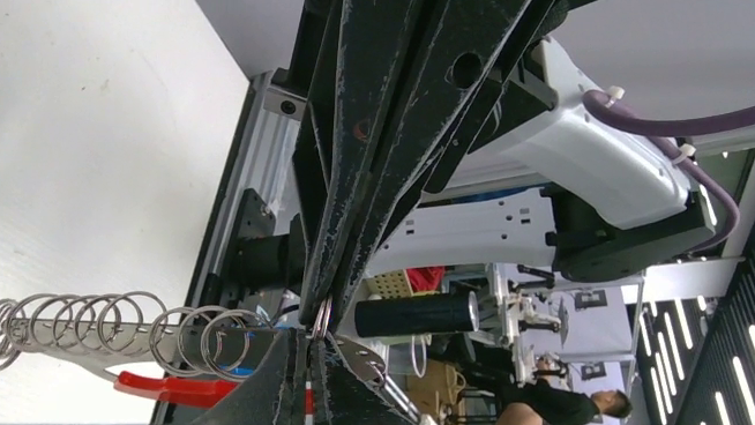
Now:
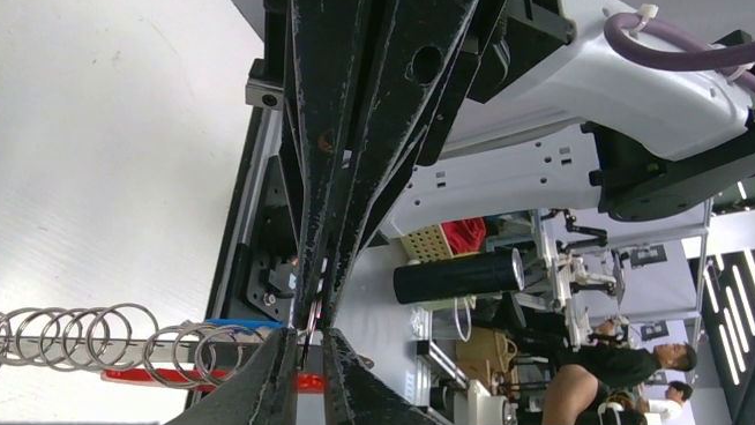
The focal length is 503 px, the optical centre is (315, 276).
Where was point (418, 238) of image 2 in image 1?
[382, 279]
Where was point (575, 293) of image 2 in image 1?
[523, 331]
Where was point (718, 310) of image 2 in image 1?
[651, 353]
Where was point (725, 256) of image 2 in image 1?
[658, 304]
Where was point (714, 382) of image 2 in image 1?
[644, 422]
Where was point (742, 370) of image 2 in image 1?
[670, 411]
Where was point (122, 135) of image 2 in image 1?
[105, 162]
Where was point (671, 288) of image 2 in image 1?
[609, 331]
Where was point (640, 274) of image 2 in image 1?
[582, 316]
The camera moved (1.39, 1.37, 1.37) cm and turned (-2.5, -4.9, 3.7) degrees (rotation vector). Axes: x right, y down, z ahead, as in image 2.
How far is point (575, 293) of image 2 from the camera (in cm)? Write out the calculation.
Match in image 1: (523, 331)
Lens distortion: small
With the camera's turn undone = (523, 331) rotated by (2.5, 4.9, -3.7) degrees = (577, 295)
Disparity in x = 577 - 575 = 2 px, too small to triangulate
Depth by eye ~ 395.3 cm
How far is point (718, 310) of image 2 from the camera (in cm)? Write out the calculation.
Match in image 1: (651, 353)
Lens distortion: small
With the camera's turn undone = (651, 353) rotated by (2.5, 4.9, -3.7) degrees = (719, 310)
Disparity in x = 719 - 718 = 1 px, too small to triangulate
Depth by eye ~ 396.3 cm
